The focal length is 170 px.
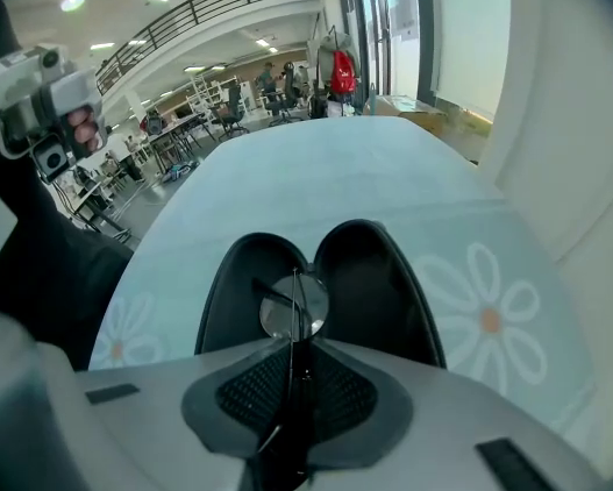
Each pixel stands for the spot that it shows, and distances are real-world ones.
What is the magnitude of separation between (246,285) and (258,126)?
4.180 meters

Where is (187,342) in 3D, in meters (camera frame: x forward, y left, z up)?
(0.124, 0.105, -0.085)

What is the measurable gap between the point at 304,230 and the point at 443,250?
0.470 feet

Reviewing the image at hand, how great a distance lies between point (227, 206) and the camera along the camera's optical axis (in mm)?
240

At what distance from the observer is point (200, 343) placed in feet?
0.314

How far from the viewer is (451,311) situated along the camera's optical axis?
110 millimetres

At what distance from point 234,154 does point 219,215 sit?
0.252m

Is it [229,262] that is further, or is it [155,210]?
[155,210]

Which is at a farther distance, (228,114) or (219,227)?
(228,114)

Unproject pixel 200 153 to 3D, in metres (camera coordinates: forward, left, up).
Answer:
(2.674, 1.900, 1.683)

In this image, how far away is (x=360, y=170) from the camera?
249 mm

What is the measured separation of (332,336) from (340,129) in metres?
0.449

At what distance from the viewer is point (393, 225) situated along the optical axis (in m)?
0.173

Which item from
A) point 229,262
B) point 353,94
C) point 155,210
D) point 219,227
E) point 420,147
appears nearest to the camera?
point 229,262

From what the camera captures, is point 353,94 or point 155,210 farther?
point 353,94

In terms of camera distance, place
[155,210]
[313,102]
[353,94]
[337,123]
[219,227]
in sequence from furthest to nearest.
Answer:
1. [313,102]
2. [353,94]
3. [155,210]
4. [337,123]
5. [219,227]

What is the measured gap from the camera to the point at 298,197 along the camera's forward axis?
22.6cm

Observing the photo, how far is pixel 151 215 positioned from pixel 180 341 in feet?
7.521

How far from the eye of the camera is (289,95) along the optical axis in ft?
8.580

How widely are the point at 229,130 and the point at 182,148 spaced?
1006 millimetres

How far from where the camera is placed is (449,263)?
0.443 feet

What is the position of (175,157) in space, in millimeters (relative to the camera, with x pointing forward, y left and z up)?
(2429, 2263, 1539)

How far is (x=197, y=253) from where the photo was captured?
190mm
